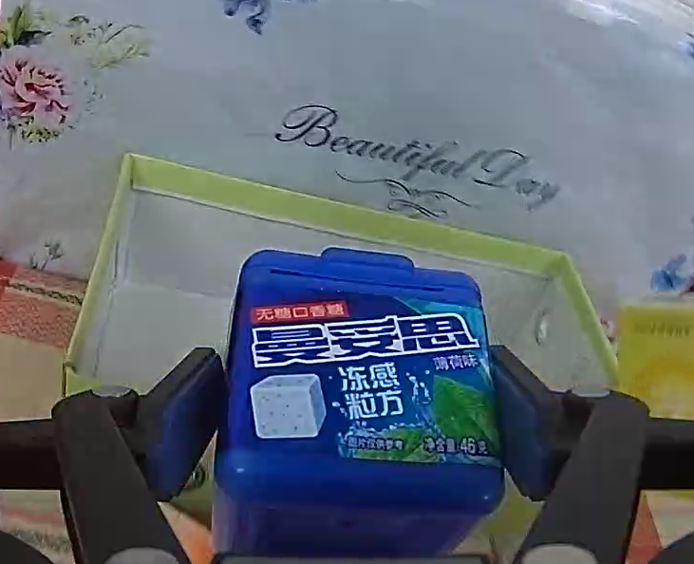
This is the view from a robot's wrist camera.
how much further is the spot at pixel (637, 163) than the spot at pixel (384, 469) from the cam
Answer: ~29.3 centimetres
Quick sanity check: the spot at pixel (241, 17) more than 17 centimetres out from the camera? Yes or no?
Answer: yes
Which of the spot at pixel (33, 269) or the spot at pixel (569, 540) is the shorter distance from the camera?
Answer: the spot at pixel (569, 540)
